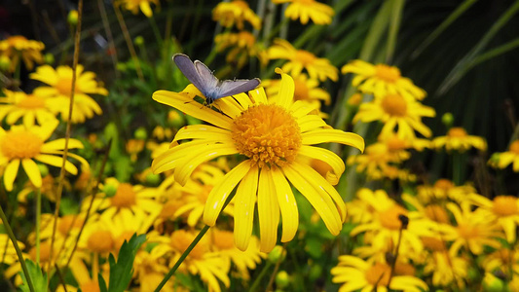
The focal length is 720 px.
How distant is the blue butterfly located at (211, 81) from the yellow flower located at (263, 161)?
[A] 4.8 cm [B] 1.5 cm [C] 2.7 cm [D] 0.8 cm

C

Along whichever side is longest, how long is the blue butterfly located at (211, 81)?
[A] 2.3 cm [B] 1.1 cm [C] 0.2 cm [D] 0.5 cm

A

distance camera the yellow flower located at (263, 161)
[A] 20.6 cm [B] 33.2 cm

A

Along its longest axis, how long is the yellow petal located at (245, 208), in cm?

2.2 cm

